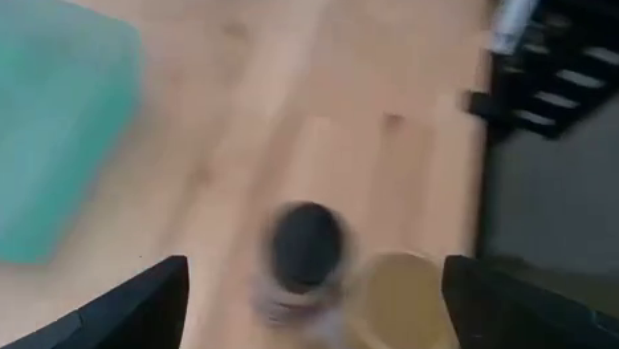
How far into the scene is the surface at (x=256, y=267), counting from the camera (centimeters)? ~31.4 centimeters
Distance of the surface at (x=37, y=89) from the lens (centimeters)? ~34.0 centimeters
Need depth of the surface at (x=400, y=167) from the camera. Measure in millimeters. ~392 millimeters
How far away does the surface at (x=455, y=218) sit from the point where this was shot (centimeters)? ~38.0 centimeters
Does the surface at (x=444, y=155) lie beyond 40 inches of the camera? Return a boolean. false
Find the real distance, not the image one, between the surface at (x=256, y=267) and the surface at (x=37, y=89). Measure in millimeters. ~233 millimeters
